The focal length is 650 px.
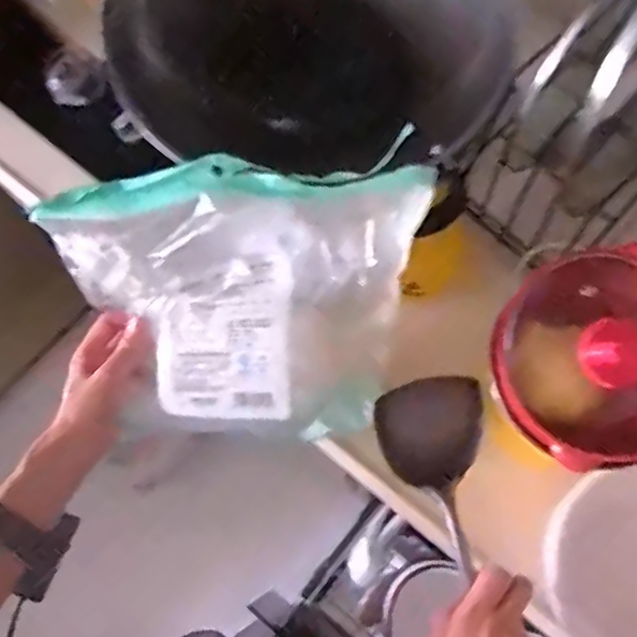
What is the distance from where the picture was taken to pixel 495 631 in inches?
17.58

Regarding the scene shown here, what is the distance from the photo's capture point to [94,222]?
0.517 m

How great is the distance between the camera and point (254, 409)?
19.98 inches

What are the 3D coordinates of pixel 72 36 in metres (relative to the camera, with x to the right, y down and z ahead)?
(-0.274, -0.314, 0.751)

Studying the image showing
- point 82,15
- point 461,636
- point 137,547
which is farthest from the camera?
point 137,547

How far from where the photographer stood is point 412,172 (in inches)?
17.91

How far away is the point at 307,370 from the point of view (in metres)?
0.524

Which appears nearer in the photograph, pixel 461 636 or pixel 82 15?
pixel 461 636

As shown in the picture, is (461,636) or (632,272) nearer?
(461,636)

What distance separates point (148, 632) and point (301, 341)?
1.008 metres

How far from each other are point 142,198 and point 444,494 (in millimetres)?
334

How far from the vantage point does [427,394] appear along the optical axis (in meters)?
0.512

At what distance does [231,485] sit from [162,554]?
7.40 inches

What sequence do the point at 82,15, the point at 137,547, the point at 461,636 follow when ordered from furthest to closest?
the point at 137,547, the point at 82,15, the point at 461,636

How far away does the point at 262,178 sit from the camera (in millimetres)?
493

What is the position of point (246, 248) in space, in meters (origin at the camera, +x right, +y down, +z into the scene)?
(-0.057, -0.055, 0.518)

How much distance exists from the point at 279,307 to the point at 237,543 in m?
0.924

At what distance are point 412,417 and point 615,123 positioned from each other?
0.307 meters

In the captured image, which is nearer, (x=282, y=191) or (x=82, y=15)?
(x=282, y=191)

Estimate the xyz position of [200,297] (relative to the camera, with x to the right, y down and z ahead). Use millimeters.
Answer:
(-95, -17, 529)

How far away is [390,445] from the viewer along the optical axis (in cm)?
51.8

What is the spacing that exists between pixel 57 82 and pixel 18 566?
0.524m

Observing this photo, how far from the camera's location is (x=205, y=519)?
1.316 meters
